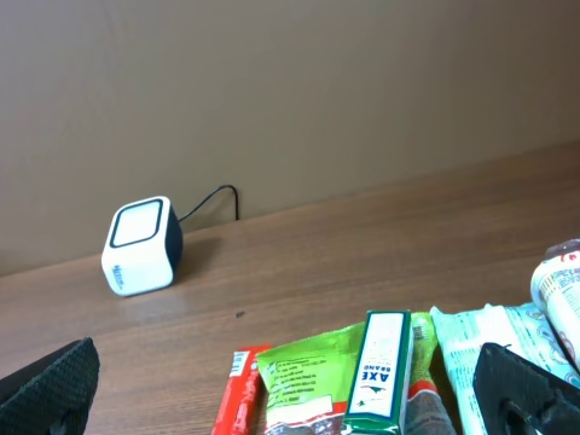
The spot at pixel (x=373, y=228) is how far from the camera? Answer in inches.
20.1 inches.
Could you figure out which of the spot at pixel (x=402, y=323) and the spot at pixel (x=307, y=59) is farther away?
The spot at pixel (x=307, y=59).
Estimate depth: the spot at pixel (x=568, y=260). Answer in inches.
10.6 inches.
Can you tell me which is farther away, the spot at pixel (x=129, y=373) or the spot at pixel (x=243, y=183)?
The spot at pixel (x=243, y=183).
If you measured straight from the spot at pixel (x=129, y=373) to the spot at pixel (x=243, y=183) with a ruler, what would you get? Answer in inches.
12.9 inches.
